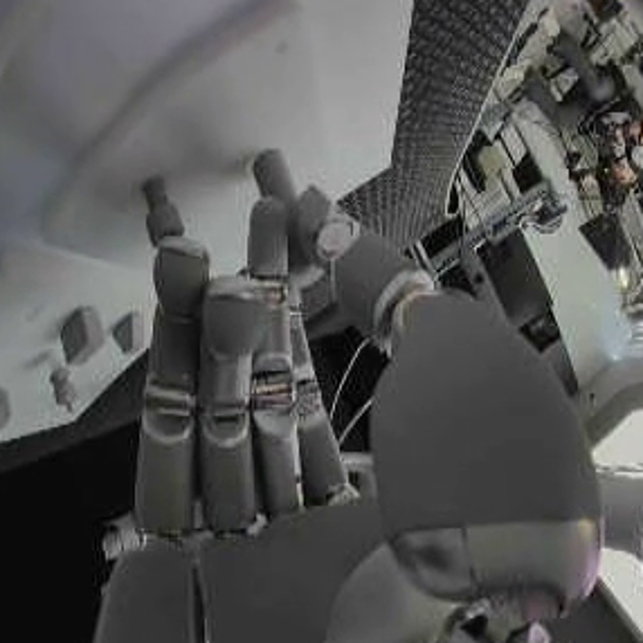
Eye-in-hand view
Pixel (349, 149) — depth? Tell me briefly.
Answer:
It's roughly 176 millimetres from the lens.
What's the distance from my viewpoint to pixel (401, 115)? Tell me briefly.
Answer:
Roughly 177 millimetres.
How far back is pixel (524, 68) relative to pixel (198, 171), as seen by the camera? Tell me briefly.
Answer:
About 1554 millimetres.
